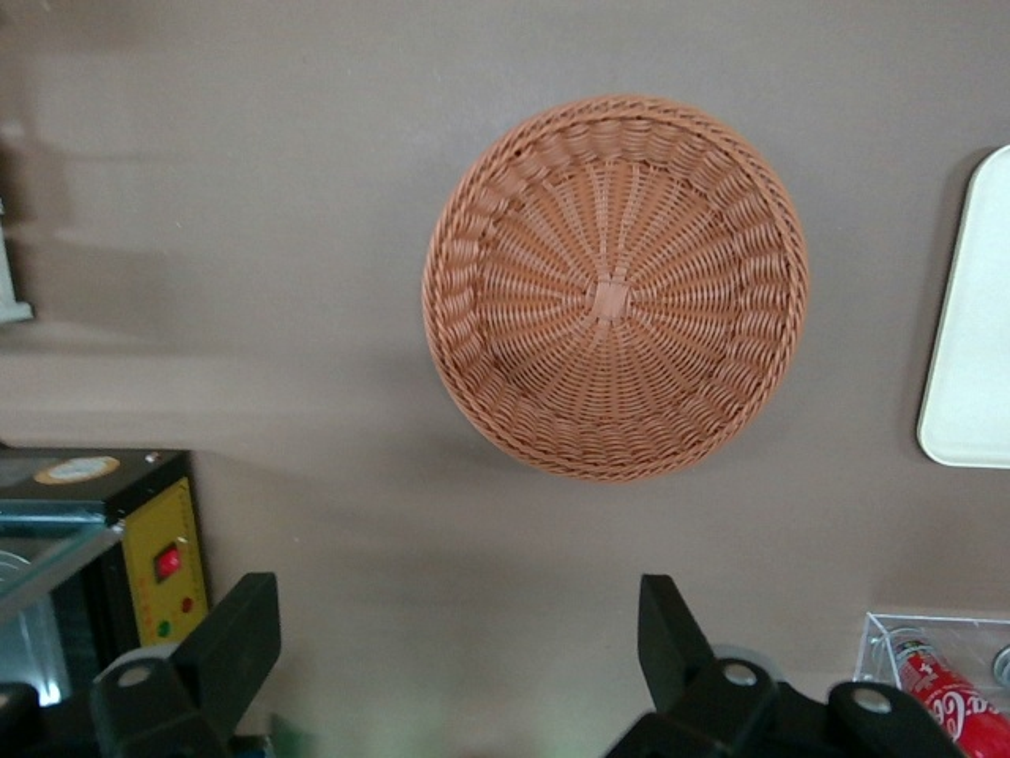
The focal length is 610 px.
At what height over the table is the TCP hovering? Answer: approximately 15.1 inches
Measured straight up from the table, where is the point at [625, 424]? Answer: approximately 0.8 inches
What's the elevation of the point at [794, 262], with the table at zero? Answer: approximately 2.0 inches
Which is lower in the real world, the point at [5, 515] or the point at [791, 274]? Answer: the point at [791, 274]
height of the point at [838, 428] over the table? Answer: approximately 0.0 inches
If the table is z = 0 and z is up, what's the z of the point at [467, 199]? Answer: approximately 2.1 inches
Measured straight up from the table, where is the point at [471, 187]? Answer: approximately 2.2 inches
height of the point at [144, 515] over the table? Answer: approximately 3.3 inches
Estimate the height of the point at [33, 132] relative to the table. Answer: approximately 0.0 inches
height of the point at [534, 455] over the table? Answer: approximately 2.3 inches
